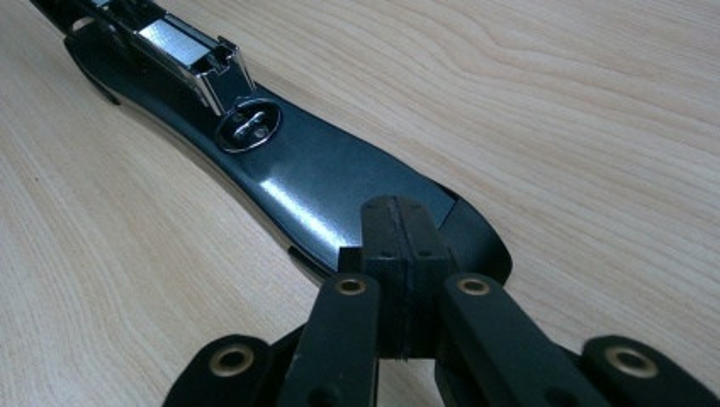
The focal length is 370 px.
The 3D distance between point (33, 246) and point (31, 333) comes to 4 centimetres.
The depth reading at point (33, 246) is 15 centimetres.
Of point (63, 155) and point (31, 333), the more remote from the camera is point (63, 155).
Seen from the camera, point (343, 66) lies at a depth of 18 centimetres.
